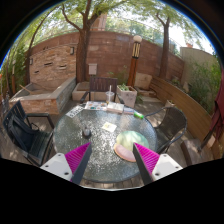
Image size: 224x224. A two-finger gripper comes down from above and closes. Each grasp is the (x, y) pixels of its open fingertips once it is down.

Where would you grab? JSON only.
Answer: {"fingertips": [[81, 134], [92, 130]]}

